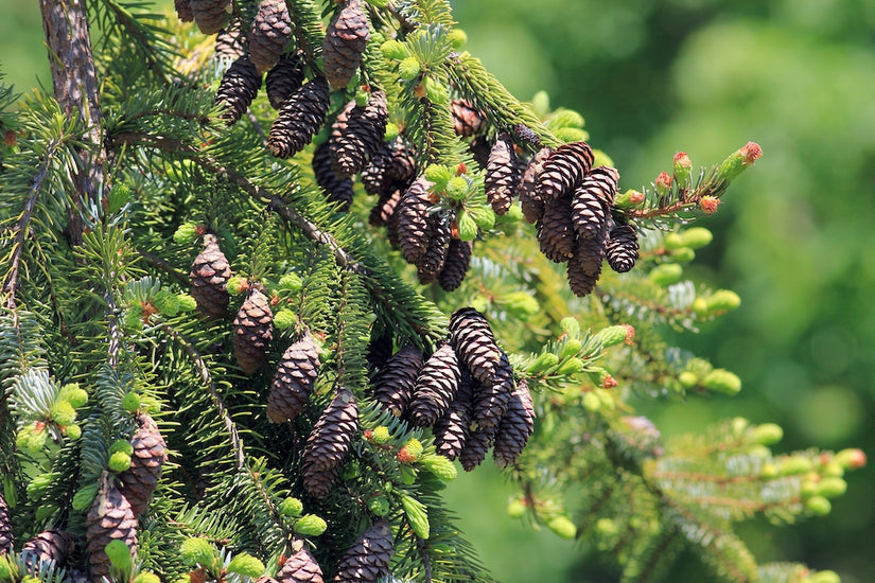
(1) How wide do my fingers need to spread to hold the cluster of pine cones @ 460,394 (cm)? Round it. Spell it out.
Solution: eight centimetres
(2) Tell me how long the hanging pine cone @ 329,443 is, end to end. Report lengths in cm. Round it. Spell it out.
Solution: five centimetres
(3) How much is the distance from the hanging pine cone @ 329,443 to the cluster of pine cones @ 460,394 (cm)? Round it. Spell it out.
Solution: eight centimetres
